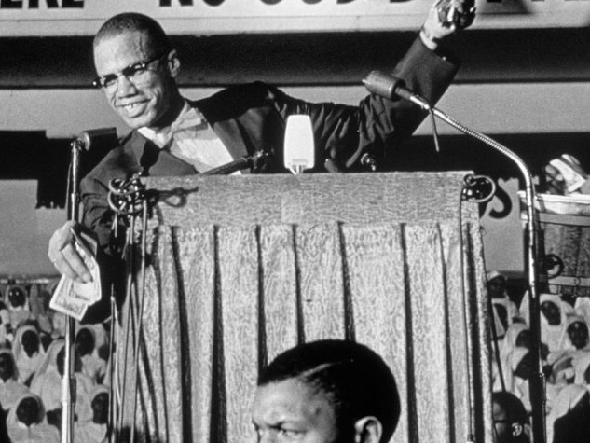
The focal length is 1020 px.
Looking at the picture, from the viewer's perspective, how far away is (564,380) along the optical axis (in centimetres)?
720

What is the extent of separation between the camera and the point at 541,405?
242 cm

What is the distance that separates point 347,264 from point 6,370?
554 centimetres

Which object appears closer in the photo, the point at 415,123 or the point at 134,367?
the point at 134,367

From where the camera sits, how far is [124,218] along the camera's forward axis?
2.53m

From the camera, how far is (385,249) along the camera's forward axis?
8.10ft

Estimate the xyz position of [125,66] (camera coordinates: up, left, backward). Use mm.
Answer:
(486, 533, -3216)

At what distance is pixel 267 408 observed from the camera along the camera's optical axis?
215cm

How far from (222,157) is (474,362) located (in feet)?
3.89

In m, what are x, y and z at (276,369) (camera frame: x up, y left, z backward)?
(-0.32, 0.04, -2.19)

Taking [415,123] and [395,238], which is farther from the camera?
[415,123]

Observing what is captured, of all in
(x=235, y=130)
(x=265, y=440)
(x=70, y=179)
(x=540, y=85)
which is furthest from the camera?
(x=540, y=85)

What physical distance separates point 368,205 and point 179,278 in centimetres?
49

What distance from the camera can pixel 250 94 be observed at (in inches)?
134

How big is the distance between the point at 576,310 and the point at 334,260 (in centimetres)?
538

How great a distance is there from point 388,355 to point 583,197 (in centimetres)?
63

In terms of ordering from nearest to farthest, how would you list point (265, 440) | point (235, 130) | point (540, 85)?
point (265, 440)
point (235, 130)
point (540, 85)

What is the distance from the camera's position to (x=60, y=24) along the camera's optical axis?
544 centimetres

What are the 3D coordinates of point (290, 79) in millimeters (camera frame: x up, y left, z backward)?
(845, 28, -6135)

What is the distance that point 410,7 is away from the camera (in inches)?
213

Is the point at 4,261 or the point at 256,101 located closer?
the point at 256,101

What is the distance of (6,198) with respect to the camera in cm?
708

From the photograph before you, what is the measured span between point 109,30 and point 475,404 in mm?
1692
